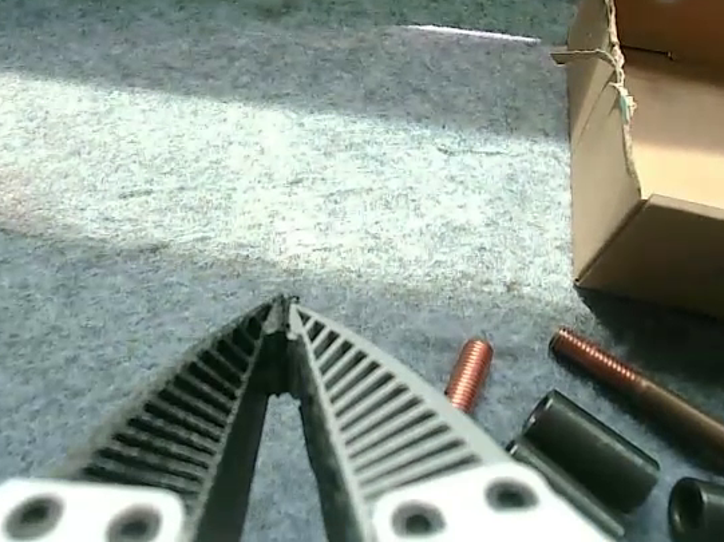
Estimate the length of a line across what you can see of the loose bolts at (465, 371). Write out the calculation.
Actual size ≈ 1.0 cm
Opposite edges: (454, 367), (485, 380)
Apparent size = √((485 - 454)² + (380 - 367)²) = 34 px
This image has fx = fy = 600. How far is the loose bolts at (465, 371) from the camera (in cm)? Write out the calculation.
Distance from the camera = focal length × actual size / apparent size = 600 × 1.0 / 34 = 17.6 cm
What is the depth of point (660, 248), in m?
0.191
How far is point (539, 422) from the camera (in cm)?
17.7
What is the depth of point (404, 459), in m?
0.085
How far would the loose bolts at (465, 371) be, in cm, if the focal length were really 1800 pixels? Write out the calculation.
Distance from the camera = focal length × actual size / apparent size = 1800 × 1.0 / 34 = 52.9 cm
